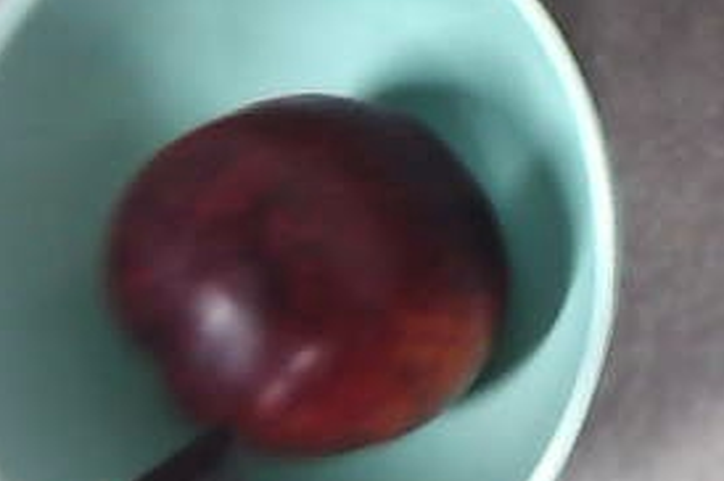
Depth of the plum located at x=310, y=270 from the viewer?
Depth: 7.0 inches.
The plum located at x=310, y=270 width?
2.3 inches
